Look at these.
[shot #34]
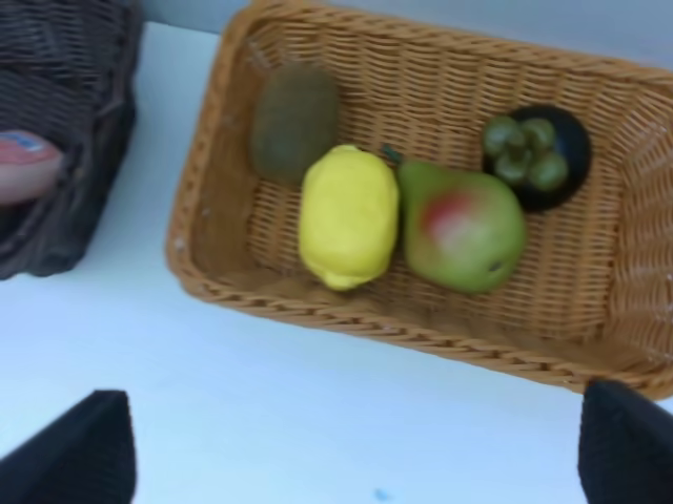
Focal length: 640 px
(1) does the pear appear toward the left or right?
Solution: right
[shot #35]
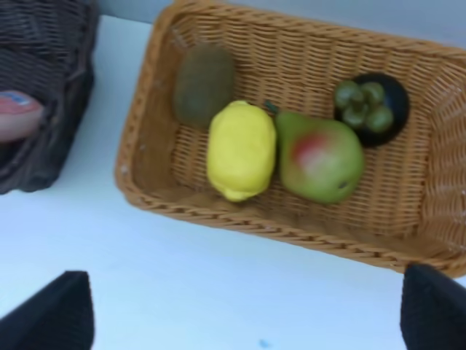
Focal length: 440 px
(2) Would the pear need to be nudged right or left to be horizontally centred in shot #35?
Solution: left
